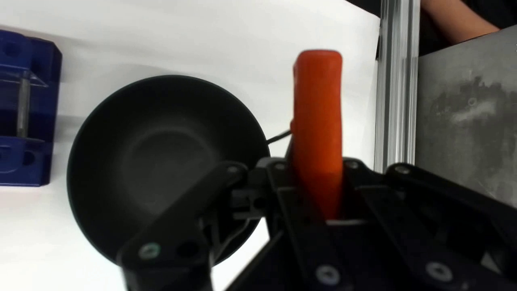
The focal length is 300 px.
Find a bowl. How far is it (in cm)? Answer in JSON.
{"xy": [101, 121], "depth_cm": 25.5}
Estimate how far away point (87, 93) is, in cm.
28.6
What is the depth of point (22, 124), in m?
0.250
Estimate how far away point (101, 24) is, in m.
0.295
